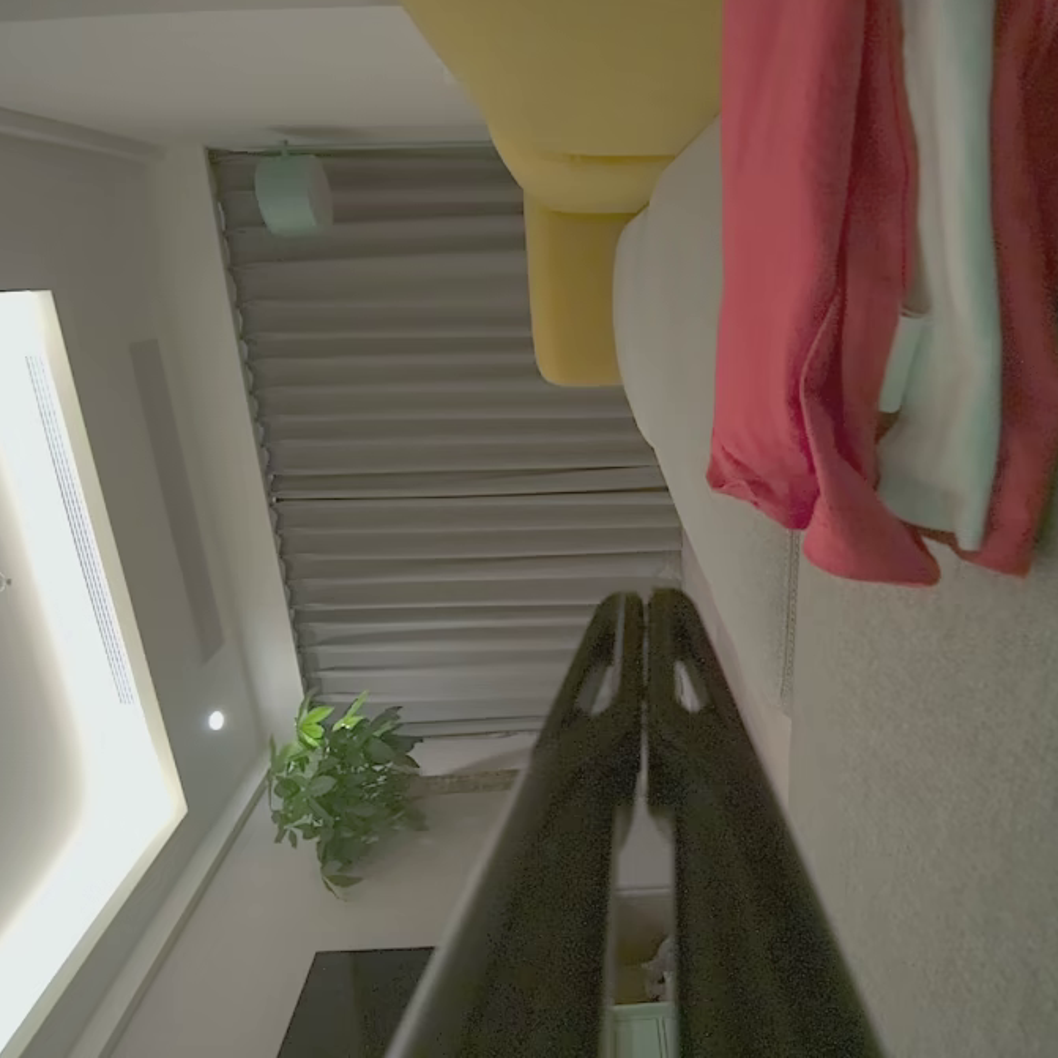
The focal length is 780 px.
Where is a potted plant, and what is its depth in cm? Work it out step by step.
Pixel: (346, 768)
Edges: (270, 801), (408, 788)
Size in pixels = √((408 - 270)² + (801 - 788)²) = 139 px
Actual size ≈ 58.0 cm
Distance = focal length × actual size / size in pixels = 780 × 58.0 / 139 = 325.5 cm
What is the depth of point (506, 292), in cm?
350.9
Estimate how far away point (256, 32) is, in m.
1.625
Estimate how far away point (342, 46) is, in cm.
177.8
